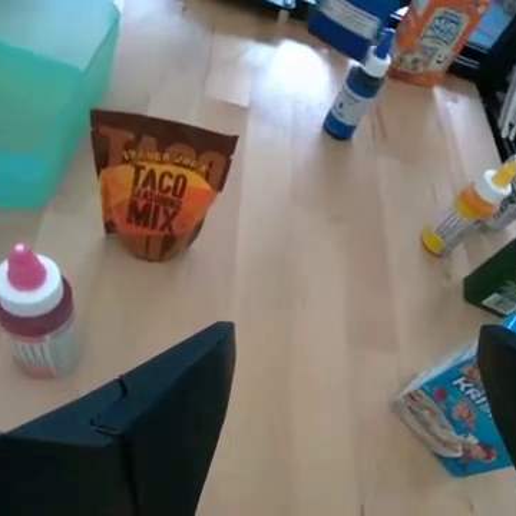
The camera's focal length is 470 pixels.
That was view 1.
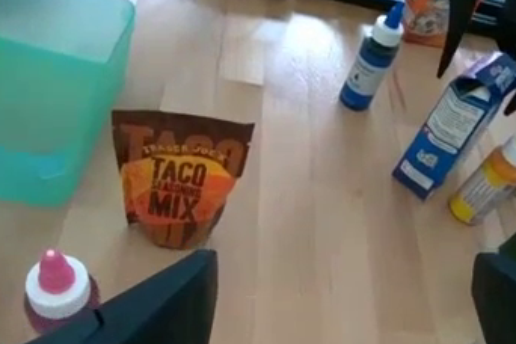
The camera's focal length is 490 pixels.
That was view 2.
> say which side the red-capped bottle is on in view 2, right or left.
left
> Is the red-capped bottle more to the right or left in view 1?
left
